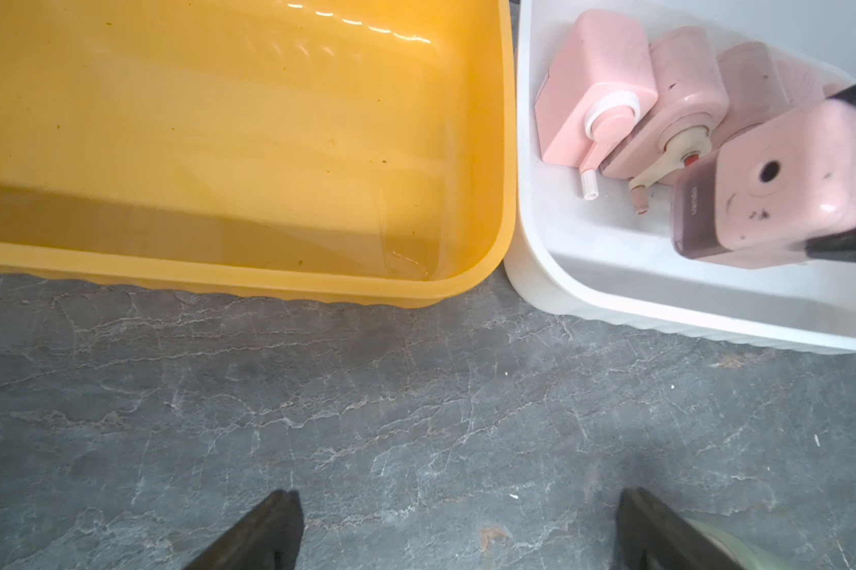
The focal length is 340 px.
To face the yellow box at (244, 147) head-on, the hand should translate 142 mm to the left and 75 mm up.
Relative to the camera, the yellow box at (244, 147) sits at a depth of 228 mm.
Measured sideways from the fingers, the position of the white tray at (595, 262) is 110 mm to the right.
